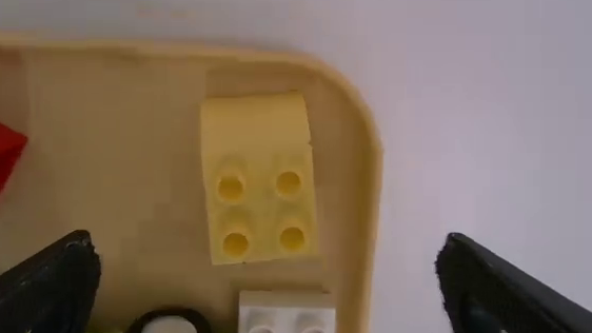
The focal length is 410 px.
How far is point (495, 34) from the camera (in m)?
0.14
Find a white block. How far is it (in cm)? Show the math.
Location: (287, 325)
Opposite edges: (238, 322), (335, 322)
Size in the image = 335 - 238 = 97 px
Actual size ≈ 3.2 cm
Distance from the camera = focal length * actual size / size in the image = 410 * 3.2 / 97 = 13.5 cm
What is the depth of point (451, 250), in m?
0.09
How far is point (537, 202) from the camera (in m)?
0.14
